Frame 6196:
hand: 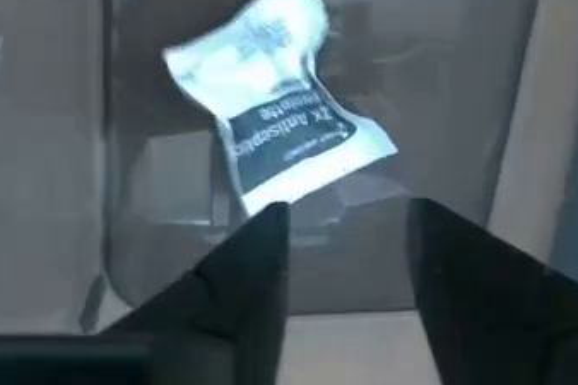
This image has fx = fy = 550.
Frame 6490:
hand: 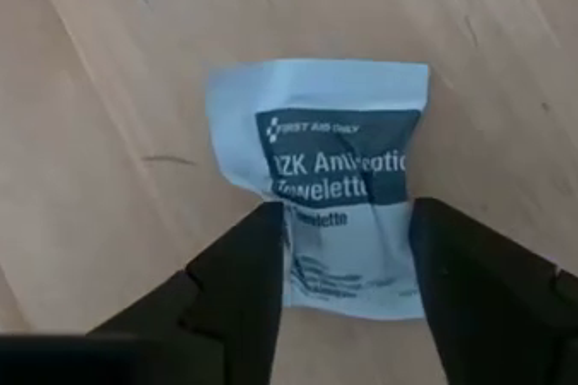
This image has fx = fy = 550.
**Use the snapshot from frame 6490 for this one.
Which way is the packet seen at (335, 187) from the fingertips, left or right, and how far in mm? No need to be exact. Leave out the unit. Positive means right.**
-2

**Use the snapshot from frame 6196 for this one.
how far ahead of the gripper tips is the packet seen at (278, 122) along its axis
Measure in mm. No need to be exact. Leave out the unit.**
34

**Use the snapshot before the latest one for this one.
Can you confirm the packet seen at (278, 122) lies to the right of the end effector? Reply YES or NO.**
NO

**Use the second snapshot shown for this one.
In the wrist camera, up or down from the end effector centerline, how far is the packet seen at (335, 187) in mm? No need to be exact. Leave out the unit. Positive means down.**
-7

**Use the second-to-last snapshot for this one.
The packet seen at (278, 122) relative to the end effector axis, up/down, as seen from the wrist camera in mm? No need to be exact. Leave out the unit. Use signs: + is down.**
-8

